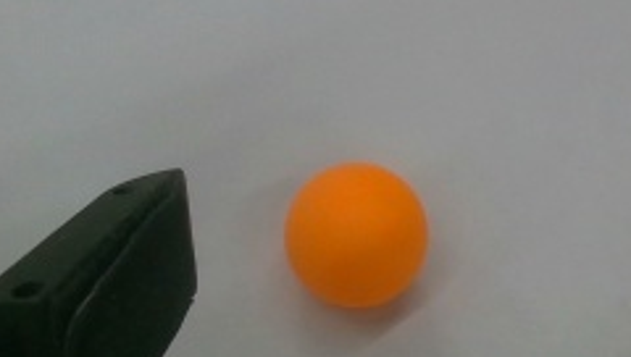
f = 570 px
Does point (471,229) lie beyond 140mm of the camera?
yep
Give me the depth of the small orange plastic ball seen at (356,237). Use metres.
It's roughly 0.146m from the lens.
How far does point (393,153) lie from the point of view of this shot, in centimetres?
Depth: 20.1cm.
